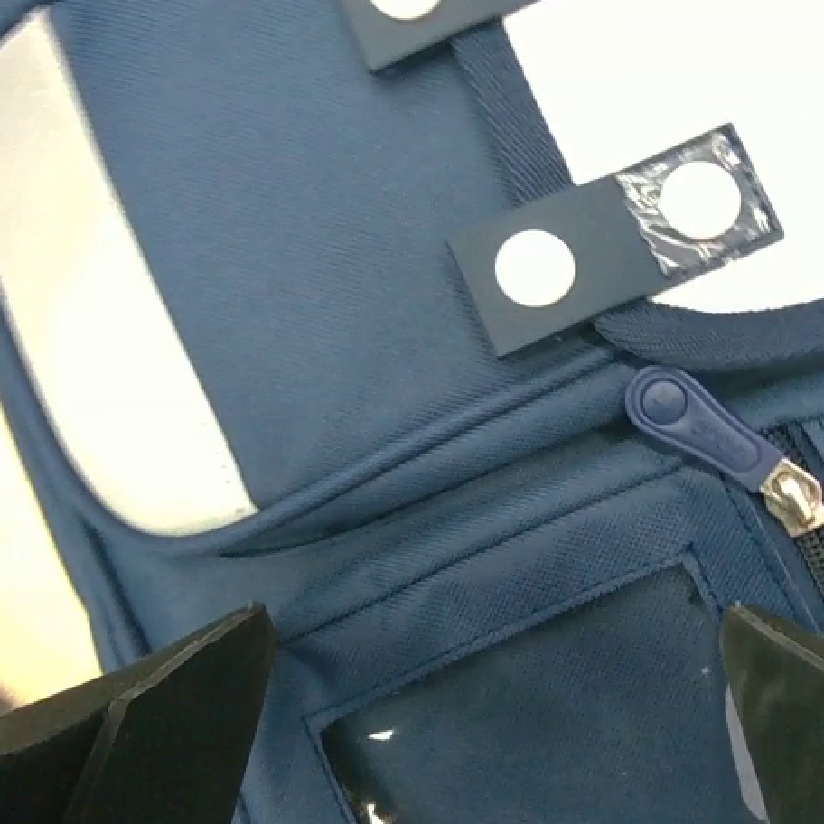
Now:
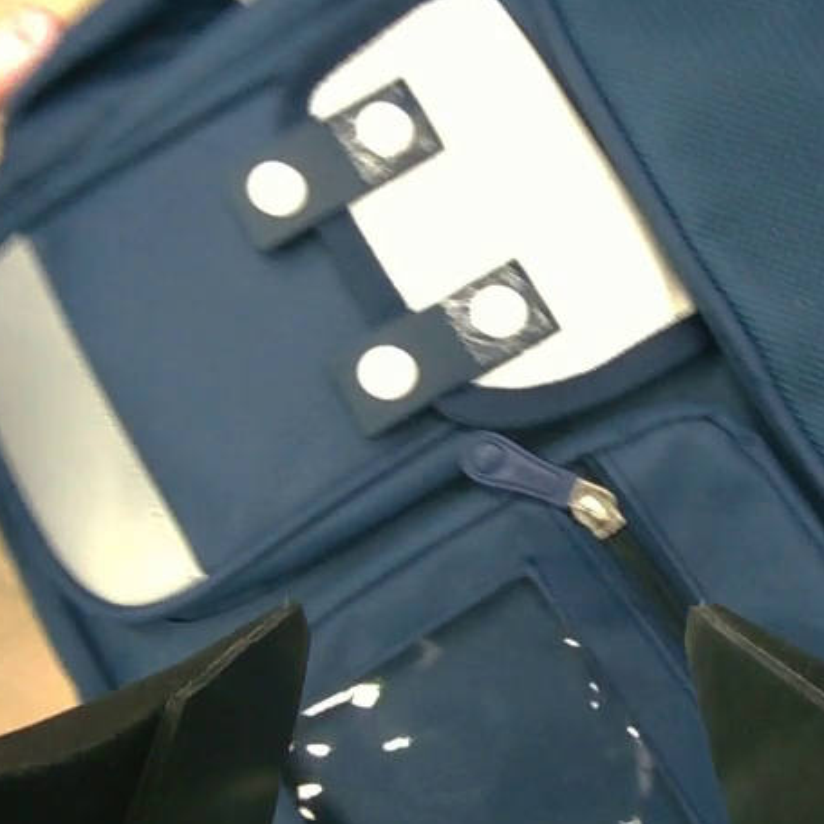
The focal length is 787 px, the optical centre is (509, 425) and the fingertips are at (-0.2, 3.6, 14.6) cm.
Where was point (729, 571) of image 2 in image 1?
out of view
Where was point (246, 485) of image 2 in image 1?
[322, 397]
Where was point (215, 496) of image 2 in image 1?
[278, 406]
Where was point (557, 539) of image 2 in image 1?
[731, 526]
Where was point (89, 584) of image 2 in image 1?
[107, 502]
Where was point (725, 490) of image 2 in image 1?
out of view
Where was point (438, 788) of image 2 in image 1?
[530, 806]
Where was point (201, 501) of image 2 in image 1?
[259, 411]
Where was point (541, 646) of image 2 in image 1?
[685, 656]
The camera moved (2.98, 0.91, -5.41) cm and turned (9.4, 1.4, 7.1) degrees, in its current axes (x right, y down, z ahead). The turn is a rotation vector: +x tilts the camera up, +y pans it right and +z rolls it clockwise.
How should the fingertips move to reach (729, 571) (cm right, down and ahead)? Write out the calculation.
In image 1: out of view, so can't triangulate
Estimated depth ≈ 18.4 cm
Right of the camera = (x − centre x) × depth ÷ focal length = (729 − 509) × 18.4 ÷ 787 = 5.1 cm
Down from the camera = (y − centre y) × depth ÷ focal length = (571 − 425) × 18.4 ÷ 787 = 3.4 cm
Offset = (right, down, depth) − fingertips = (5.1, 3.4, 18.4) − (-0.2, 3.6, 14.6) = (5.3, -0.2, 3.8) cm
Would closing now pinch that exact spot? no
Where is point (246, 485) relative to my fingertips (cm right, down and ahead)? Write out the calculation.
In image 1: (322, 397)
Lens distortion: small
With the camera's turn undone = (322, 397) rotated by (-9.4, -1.4, -7.1) degrees = (306, 552)
Disparity in y = 552 − 485 = 67 px
Pixels from centre = 552 − 425 = 127 px
Depth = (focal length × move down − pixels from centre × move ahead) ÷ disparity = (787 × 0.91 − 127 × (-5.41)) ÷ 67 = (716.17 − (-687.07)) ÷ 67 = 1403.24 ÷ 67 = 20.9 cm
Right of the camera = (x − centre x) × depth ÷ focal length = (246 − 509) × 20.9 ÷ 787 = -7.0 cm
Down from the camera = (y − centre y) × depth ÷ focal length = (485 − 425) × 20.9 ÷ 787 = 1.6 cm
Offset = (right, down, depth) − fingertips = (-7.0, 1.6, 20.9) − (-0.2, 3.6, 14.6) = (-6.8, -2.0, 6.3) cm
Would closing now pinch that exact spot? no
